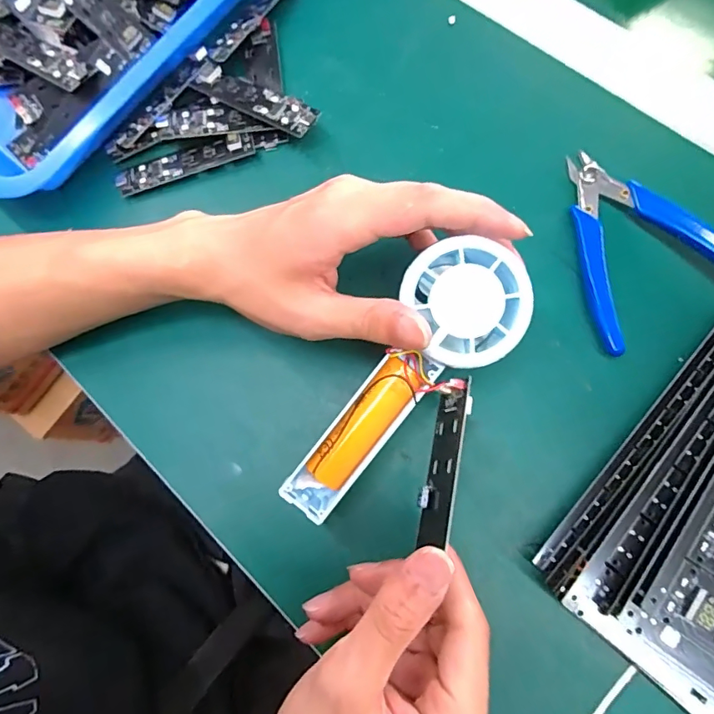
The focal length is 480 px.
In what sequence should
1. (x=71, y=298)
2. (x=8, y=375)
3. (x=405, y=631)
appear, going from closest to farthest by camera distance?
(x=405, y=631) → (x=71, y=298) → (x=8, y=375)

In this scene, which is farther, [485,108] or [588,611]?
[485,108]

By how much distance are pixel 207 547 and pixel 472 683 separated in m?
0.309

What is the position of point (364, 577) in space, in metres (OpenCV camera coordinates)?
(0.003, 0.094, 0.204)

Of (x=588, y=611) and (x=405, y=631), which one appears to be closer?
(x=405, y=631)

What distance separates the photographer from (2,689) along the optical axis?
9.23 inches

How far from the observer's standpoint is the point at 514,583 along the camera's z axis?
234 mm

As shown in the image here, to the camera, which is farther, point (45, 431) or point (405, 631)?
point (45, 431)

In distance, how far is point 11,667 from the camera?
0.238 meters

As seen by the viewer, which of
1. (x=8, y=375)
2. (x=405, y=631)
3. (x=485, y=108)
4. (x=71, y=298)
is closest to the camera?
(x=405, y=631)

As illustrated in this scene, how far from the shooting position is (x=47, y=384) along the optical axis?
708 millimetres

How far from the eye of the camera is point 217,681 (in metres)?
0.338

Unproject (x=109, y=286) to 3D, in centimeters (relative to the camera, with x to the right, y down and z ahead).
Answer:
(-12.5, -3.6, 24.2)

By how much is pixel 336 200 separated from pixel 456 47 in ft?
0.627

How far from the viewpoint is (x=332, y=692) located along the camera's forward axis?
16.8 cm

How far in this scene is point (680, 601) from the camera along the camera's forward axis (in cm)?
17.3

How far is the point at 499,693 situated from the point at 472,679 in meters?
0.066

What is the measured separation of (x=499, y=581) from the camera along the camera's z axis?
0.235m

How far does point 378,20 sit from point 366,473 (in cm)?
29.5

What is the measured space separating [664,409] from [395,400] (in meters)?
0.132

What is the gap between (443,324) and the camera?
210 millimetres

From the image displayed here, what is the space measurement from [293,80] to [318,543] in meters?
0.289

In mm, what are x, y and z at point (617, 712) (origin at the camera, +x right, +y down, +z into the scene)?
(120, 164, 221)
